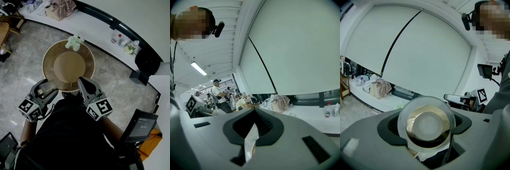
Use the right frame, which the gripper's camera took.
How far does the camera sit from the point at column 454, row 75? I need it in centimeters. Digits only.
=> 116.0
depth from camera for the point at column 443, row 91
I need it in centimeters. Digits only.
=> 120.9
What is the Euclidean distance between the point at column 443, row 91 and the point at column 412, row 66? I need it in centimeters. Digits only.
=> 92.6
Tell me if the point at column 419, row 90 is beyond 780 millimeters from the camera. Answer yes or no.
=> Yes
